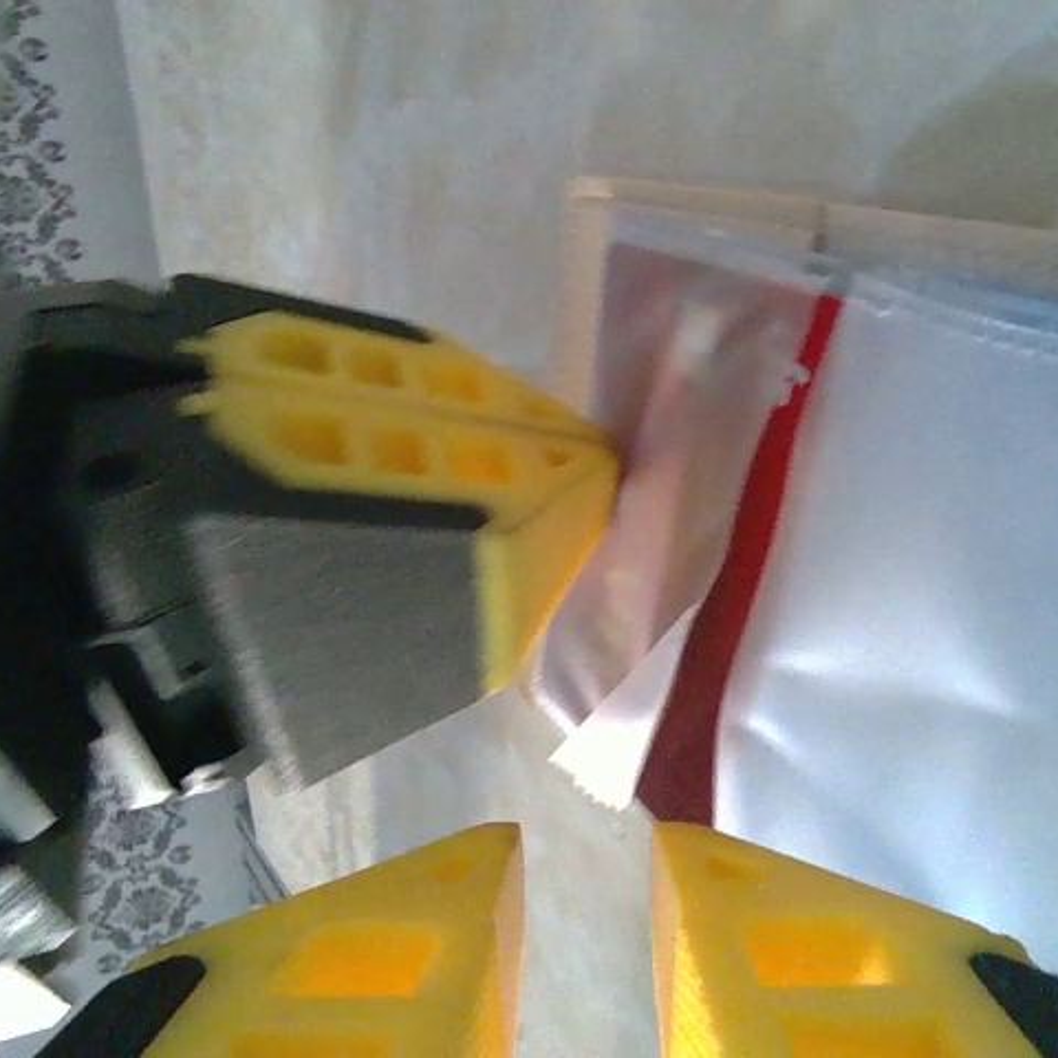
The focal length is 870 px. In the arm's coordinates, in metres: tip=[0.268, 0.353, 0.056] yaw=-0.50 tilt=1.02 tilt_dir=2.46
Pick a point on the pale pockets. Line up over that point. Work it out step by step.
Pale pockets: at (1023, 618)
Spot straight below the gripper: (873, 746)
Error right in the image ≈ 0.017 m
Error up in the image ≈ 0.024 m
Image right, in the arm's axes = (cos(yaw), sin(yaw)) = (cos(-0.50), sin(-0.50)) = (0.878, -0.479)
Image up, in the arm's axes = (-sin(yaw), cos(yaw)) = (0.479, 0.878)
Move = error right * image right + error up * image up = 0.017 * (0.878, -0.479) + 0.024 * (0.479, 0.878) = (0.026, 0.013) m
Goal = tip + move = (0.268, 0.353) + (0.026, 0.013) = (0.294, 0.366) m
Distance to move = sqrt(0.026^2 + 0.013^2) = 0.029 m
Lined up before moving (within 0.02 m)? 0.029 >= 0.02, so no
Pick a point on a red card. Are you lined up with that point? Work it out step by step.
Red card: at (746, 574)
Spot straight below the gripper: (873, 746)
Error right in the image ≈ -0.024 m
Error up in the image ≈ 0.017 m
Image right, in the arm's axes = (cos(yaw), sin(yaw)) = (cos(-0.50), sin(-0.50)) = (0.878, -0.479)
Image up, in the arm's axes = (-sin(yaw), cos(yaw)) = (0.479, 0.878)
Move = error right * image right + error up * image up = -0.024 * (0.878, -0.479) + 0.017 * (0.479, 0.878) = (-0.013, 0.026) m
Goal = tip + move = (0.268, 0.353) + (-0.013, 0.026) = (0.255, 0.379) m
Distance to move = sqrt((-0.013)^2 + 0.026^2) = 0.029 m
Lined up (within 0.02 m)? 0.029 >= 0.02, so no
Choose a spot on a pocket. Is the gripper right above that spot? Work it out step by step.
Pocket: at (649, 508)
Spot straight below the gripper: (873, 746)
Error right in the image ≈ -0.048 m
Error up in the image ≈ 0.023 m
Image right, in the arm's axes = (cos(yaw), sin(yaw)) = (cos(-0.50), sin(-0.50)) = (0.878, -0.479)
Image up, in the arm's axes = (-sin(yaw), cos(yaw)) = (0.479, 0.878)
Move = error right * image right + error up * image up = -0.048 * (0.878, -0.479) + 0.023 * (0.479, 0.878) = (-0.031, 0.043) m
Goal = tip + move = (0.268, 0.353) + (-0.031, 0.043) = (0.237, 0.396) m
Distance to move = sqrt((-0.031)^2 + 0.043^2) = 0.053 m
Lined up (within 0.02 m)? 0.053 >= 0.02, so no
